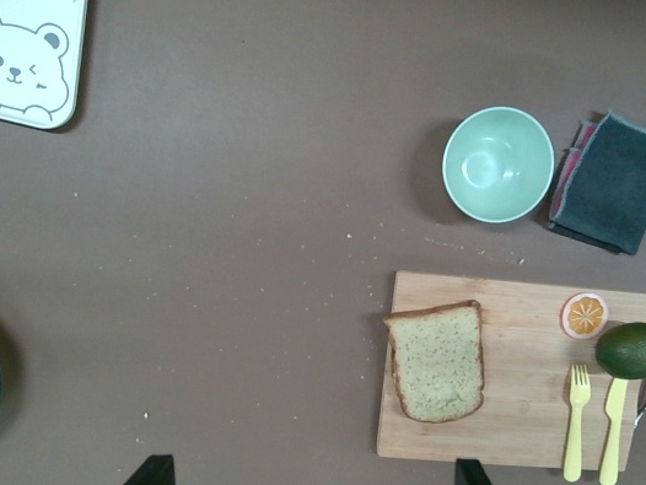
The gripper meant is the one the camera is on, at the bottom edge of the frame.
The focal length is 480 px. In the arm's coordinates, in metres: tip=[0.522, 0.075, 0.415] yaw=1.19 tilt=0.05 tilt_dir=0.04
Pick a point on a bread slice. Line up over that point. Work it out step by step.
Bread slice: pixel (436, 340)
Spot straight below the gripper: (331, 291)
Error right in the image ≈ 0.122 m
Error up in the image ≈ -0.055 m
Image right, in the arm's axes = (cos(yaw), sin(yaw)) = (cos(1.19), sin(1.19)) = (0.372, 0.928)
Image up, in the arm's axes = (-sin(yaw), cos(yaw)) = (-0.928, 0.372)
Move = error right × image right + error up × image up = 0.122 × (0.372, 0.928) + (-0.055) × (-0.928, 0.372) = (0.096, 0.093) m
Goal = tip + move = (0.522, 0.075) + (0.096, 0.093) = (0.618, 0.168) m
Length of the move = √(0.096² + 0.093²) = 0.134 m
Lined up already (within 0.02 m)? 0.134 ≥ 0.02, so no
